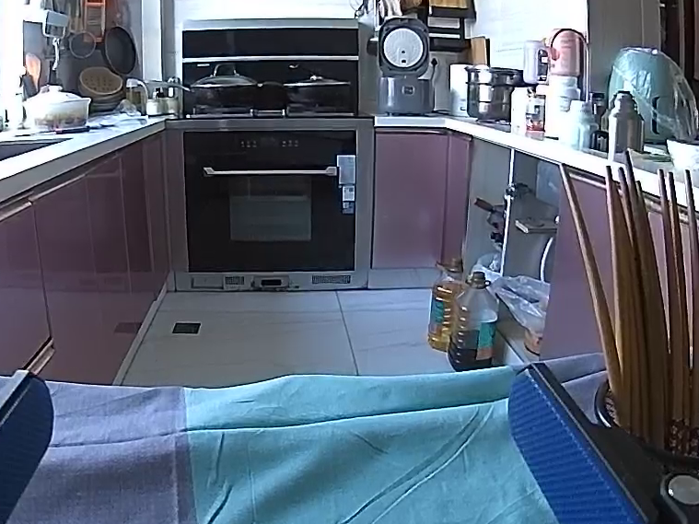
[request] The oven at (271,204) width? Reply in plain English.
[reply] The width across the oven at (271,204) works out to 88.9 cm.
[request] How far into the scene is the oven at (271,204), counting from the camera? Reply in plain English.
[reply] The oven at (271,204) is at a depth of 252.4 cm.
